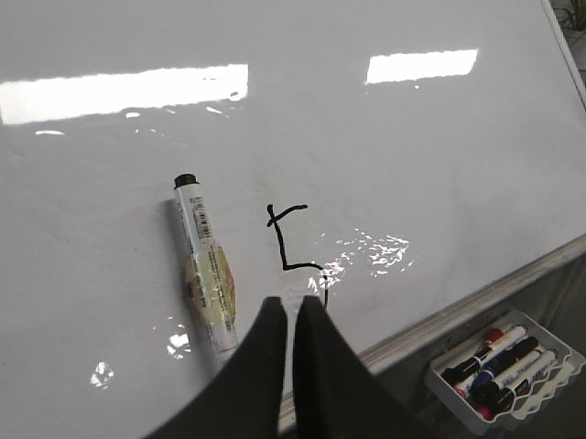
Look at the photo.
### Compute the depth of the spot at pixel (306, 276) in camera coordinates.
324 mm

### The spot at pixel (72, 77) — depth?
269 mm

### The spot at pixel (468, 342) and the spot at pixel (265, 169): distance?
406 mm

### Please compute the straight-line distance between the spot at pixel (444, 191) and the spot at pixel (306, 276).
174 mm

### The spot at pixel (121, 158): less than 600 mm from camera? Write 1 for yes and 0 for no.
1

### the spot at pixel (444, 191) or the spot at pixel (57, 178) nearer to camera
the spot at pixel (57, 178)

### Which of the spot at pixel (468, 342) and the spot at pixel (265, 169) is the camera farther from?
the spot at pixel (468, 342)

